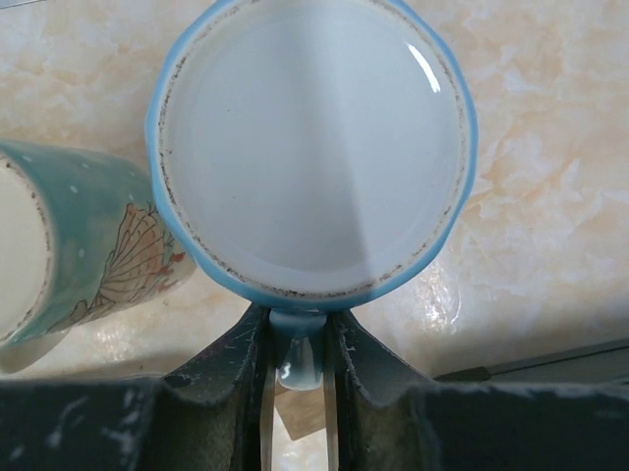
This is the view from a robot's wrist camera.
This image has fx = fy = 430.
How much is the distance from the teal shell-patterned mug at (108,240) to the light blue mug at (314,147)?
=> Approximately 0.107 m.
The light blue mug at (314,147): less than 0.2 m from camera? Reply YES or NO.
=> YES.
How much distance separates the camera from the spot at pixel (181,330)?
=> I'd estimate 0.276 m.
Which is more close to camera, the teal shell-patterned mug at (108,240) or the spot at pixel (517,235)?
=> The teal shell-patterned mug at (108,240) is in front.
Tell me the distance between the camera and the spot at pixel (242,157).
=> 0.096 m from the camera.
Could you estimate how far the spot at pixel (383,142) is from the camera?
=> About 0.098 m.
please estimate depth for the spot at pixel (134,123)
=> I'd say 0.270 m.
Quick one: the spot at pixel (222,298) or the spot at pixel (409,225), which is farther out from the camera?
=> The spot at pixel (222,298) is farther.
